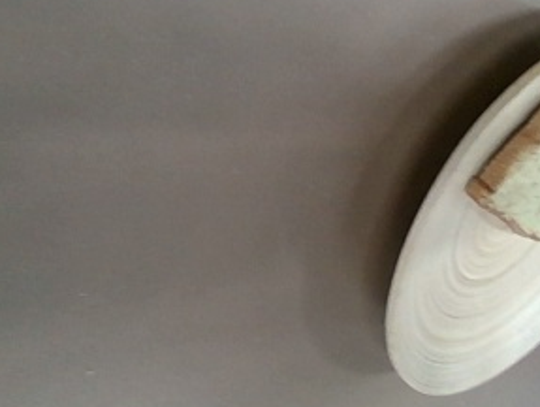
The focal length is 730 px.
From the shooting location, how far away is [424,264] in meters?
0.482

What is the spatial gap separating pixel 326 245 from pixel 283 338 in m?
0.070

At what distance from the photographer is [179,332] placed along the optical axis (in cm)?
41.5

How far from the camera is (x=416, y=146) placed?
0.455m

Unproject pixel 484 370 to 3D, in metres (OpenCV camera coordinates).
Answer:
(0.176, 0.137, 0.584)

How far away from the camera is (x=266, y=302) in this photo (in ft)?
1.465

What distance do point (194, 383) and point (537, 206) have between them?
266 millimetres

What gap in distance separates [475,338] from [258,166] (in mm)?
280

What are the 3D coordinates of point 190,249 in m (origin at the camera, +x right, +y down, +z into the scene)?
(-0.041, 0.024, 0.389)

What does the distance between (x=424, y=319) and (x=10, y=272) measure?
0.297m

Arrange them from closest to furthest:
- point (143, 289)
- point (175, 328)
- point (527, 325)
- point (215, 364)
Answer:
point (143, 289)
point (175, 328)
point (215, 364)
point (527, 325)

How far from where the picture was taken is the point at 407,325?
49.3cm

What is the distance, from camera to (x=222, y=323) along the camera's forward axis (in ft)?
1.421

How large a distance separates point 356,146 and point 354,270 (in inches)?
3.88

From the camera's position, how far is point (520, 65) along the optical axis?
476mm

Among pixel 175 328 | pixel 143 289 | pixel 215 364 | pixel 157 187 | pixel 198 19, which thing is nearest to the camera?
pixel 198 19

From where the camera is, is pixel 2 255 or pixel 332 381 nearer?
pixel 2 255

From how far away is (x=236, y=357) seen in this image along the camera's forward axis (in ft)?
1.495

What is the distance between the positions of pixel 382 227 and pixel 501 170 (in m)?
0.084

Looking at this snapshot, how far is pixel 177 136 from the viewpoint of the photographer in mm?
349

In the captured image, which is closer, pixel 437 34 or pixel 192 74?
pixel 192 74

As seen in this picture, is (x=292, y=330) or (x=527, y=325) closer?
(x=292, y=330)

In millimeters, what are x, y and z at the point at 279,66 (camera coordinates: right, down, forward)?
(5, -67, 362)
